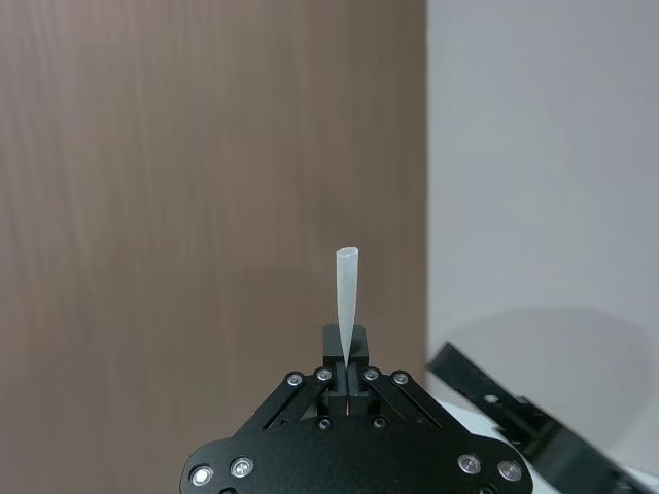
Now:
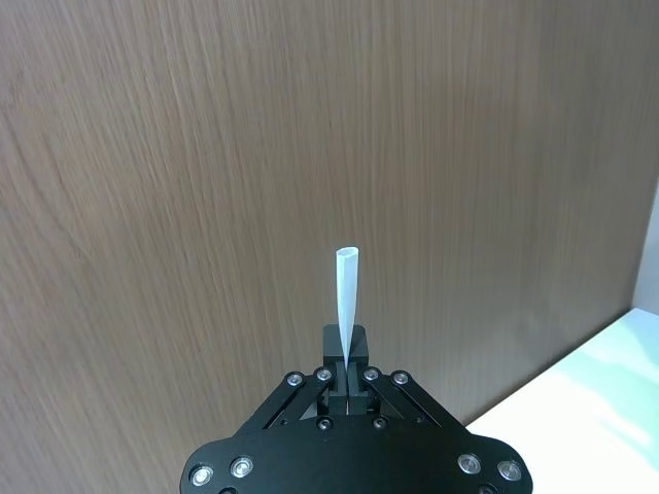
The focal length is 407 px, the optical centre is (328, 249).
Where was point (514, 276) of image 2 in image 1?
hidden
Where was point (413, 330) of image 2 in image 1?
hidden
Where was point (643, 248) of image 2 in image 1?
[428, 350]
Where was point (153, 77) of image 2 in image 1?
[22, 300]
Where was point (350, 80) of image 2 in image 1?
[176, 278]
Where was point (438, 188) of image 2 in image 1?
[250, 337]
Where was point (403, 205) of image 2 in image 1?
[222, 354]
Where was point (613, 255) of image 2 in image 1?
[404, 360]
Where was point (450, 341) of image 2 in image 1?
hidden
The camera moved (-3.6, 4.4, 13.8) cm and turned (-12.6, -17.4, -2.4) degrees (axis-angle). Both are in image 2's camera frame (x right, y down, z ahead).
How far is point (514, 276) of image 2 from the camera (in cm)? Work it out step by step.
Match in image 1: hidden, so can't triangulate
Depth ≈ 42.3 cm
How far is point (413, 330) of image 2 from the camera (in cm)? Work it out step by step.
Match in image 1: hidden, so can't triangulate
Depth ≈ 36.1 cm
